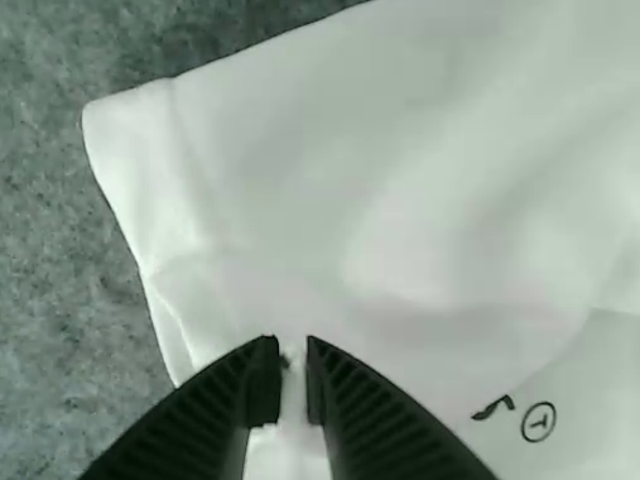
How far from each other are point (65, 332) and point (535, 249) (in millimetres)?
127

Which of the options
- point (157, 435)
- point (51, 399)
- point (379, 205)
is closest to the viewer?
point (157, 435)

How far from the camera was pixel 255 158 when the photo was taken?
132mm

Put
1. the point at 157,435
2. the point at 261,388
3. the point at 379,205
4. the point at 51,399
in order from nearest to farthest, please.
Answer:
the point at 157,435, the point at 261,388, the point at 379,205, the point at 51,399

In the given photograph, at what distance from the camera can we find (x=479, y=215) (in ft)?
0.454

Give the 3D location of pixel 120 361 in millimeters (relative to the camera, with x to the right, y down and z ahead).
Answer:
(-57, 35, 163)

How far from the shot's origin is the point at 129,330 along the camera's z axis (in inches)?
6.23

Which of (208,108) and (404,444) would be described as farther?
(208,108)

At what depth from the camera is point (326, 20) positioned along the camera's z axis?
0.127 m

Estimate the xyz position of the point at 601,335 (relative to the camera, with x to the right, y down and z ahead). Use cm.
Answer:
(7.5, 2.6, 15.2)

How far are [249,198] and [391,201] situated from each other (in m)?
0.034

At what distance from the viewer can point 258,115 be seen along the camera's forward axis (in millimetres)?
129

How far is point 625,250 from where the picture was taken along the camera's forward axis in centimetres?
14.3

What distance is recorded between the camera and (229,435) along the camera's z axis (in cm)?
9.8

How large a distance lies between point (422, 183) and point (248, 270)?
4.8 cm

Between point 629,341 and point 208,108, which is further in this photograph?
point 629,341

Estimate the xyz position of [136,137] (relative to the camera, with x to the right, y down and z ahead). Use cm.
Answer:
(-4.3, -2.4, 13.5)

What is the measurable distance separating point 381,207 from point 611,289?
6.5cm

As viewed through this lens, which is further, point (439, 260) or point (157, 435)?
point (439, 260)

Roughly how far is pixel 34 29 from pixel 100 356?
0.284 ft

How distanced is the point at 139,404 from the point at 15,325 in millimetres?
41

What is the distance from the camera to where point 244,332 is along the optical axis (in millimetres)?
144

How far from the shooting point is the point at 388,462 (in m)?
0.092
